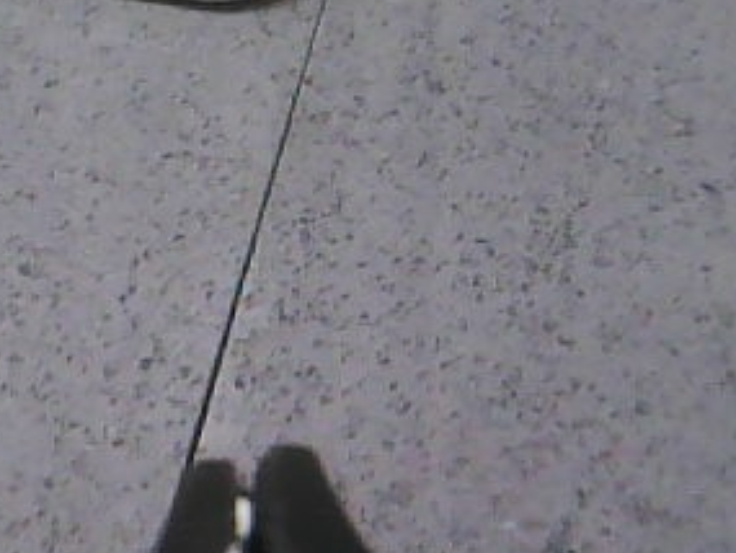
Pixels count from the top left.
How far into the scene is pixel [107, 324], counting from the camera?
12.6 inches
Could you estimate how far pixel [6, 518] is from the camera?
11.0 inches
What distance separates pixel [541, 306] from the camera?
13.3 inches
How far away does pixel [683, 440] sit from the point where this was shot?
12.3 inches
How far into the scene is pixel [535, 96], counting from the camera?
15.9 inches
How far off is pixel [654, 117] from whoever took this picture?
15.7 inches
In the actual world, pixel [683, 440] is how far from pixel [432, 195]?
3.9 inches
Estimate how far from the lens pixel [432, 195] is.
14.4 inches
